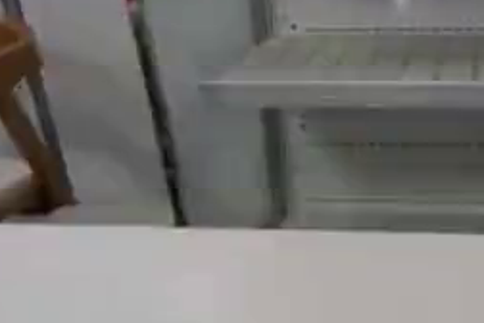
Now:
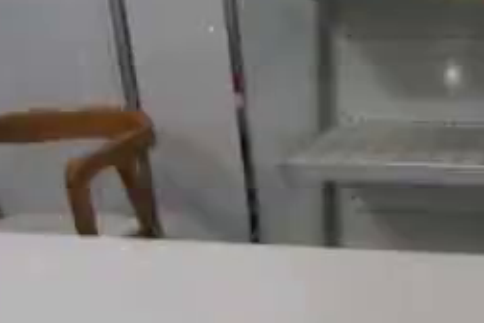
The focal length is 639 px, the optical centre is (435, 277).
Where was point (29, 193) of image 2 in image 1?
out of view
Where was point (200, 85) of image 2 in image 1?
out of view
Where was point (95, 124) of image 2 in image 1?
out of view
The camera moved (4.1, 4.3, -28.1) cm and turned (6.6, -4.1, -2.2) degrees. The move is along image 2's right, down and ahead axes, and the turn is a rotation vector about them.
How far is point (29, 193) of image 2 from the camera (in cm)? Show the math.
In image 1: out of view, so can't triangulate
Depth by eye ≈ 213.3 cm
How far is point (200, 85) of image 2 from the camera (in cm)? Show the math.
In image 1: out of view, so can't triangulate
Depth by eye ≈ 186.2 cm
